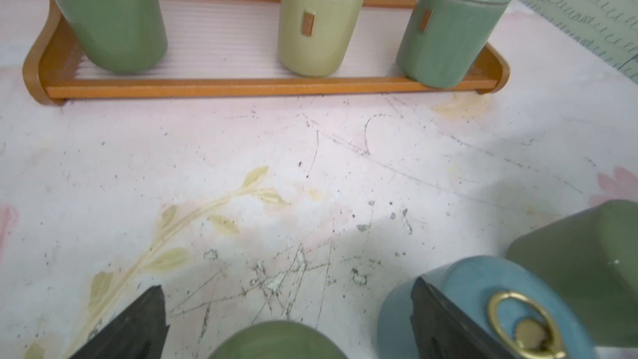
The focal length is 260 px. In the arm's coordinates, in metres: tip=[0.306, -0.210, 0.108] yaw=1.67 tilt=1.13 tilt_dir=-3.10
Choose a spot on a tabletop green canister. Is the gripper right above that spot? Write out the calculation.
Tabletop green canister: at (270, 356)
Spot straight below the gripper: (284, 310)
Gap right in the picture ≈ -0.006 m
Gap up in the picture ≈ -0.016 m
Picture right, in the arm's axes = (cos(yaw), sin(yaw)) = (cos(1.67), sin(1.67)) = (-0.099, 0.995)
Picture up, in the arm's axes = (-sin(yaw), cos(yaw)) = (-0.995, -0.099)
Move = gap right × picture right + gap up × picture up = -0.006 × (-0.099, 0.995) + (-0.016) × (-0.995, -0.099) = (0.017, -0.004) m
New position = tip + move = (0.306, -0.210) + (0.017, -0.004) = (0.323, -0.214) m
Distance to move = √(0.017² + (-0.004)²) = 0.017 m
Lined up (within 0.02 m)? 0.017 < 0.02, so yes
